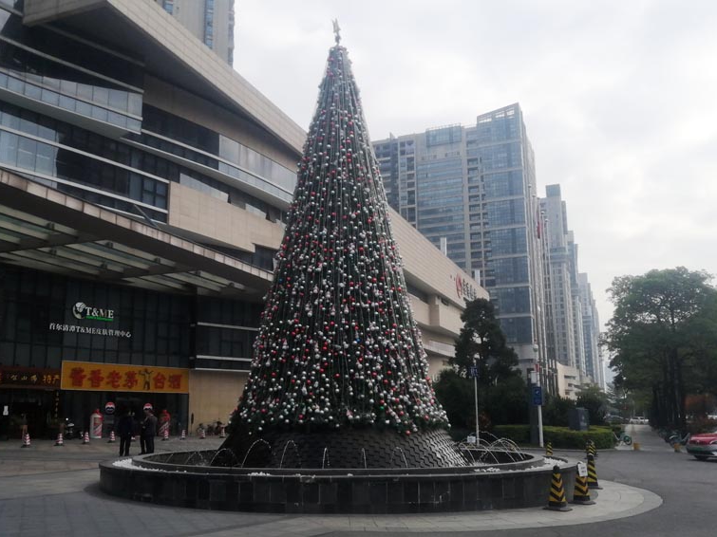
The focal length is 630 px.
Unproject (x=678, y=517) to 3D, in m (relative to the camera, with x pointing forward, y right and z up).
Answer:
(10.02, 5.04, -3.92)

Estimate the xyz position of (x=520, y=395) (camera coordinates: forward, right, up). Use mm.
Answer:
(32451, 8286, -6470)

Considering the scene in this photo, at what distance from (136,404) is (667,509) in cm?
2758

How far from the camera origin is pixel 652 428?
216 ft

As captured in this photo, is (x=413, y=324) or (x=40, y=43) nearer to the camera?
(x=413, y=324)

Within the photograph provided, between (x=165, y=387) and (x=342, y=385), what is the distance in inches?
957

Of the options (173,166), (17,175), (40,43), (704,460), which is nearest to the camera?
(17,175)

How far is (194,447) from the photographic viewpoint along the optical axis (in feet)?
80.0

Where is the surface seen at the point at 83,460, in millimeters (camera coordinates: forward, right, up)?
(18614, -8093, -5650)

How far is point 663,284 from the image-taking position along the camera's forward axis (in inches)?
1624

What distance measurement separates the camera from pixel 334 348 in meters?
12.0

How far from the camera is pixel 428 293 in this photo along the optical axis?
60.9m

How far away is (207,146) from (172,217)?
544 cm

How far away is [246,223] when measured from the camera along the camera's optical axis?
36.5 meters

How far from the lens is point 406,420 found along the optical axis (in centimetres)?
1164

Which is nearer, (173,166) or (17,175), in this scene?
(17,175)

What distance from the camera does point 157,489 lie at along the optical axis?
1032 cm

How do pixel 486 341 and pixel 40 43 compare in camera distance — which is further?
pixel 486 341

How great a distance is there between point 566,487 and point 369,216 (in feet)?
20.9

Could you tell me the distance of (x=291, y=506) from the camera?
961 centimetres

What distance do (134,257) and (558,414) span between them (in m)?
21.7

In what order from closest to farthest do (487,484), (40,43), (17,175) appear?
(487,484)
(17,175)
(40,43)

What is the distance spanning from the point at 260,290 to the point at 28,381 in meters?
11.6
